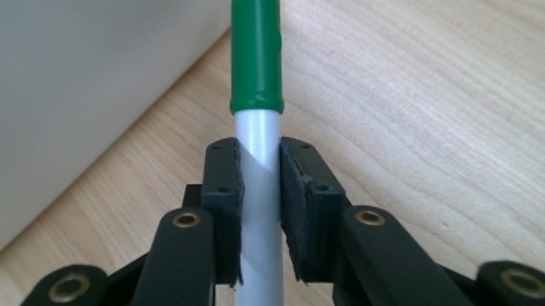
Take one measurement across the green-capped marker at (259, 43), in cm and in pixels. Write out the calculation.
Physical size ≈ 1.5 cm
Opposite edges: (232, 43), (280, 43)
Apparent size = 280 - 232 = 48 px
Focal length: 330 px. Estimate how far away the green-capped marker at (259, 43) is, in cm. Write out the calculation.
Distance = focal length × physical size / apparent size = 330 × 1.5 / 48 = 10.3 cm
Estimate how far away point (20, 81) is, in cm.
8.7
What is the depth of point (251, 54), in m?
0.10
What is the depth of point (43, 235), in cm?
15.6
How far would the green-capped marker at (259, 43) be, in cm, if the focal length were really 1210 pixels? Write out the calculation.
Distance = focal length × physical size / apparent size = 1210 × 1.5 / 48 = 37.8 cm
